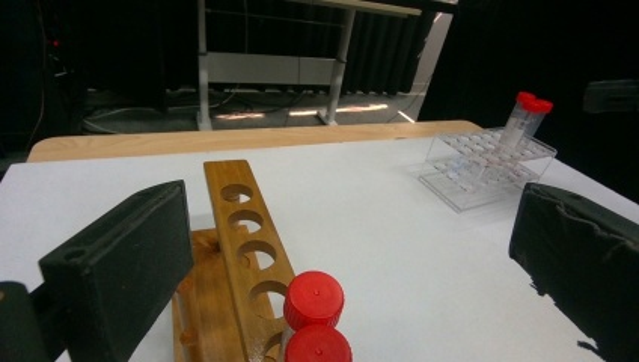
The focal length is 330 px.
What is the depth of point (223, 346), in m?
0.212
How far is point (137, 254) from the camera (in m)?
0.069
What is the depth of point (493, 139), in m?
0.445
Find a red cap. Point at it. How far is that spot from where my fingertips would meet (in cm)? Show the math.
Where the fingertips would meet: pixel (347, 203), depth ≈ 11.4 cm
Red cap: pixel (314, 300), depth ≈ 11.4 cm
Forward = object depth - fingertip depth = 11.4 - 11.4 = 0.0 cm
Right of the fingertips ≈ -1.1 cm
Down from the fingertips ≈ 3.4 cm
Total distance = √(forward² + right² + down²) = √(0.0² + (-1.1)² + 3.4²) = 3.6 cm
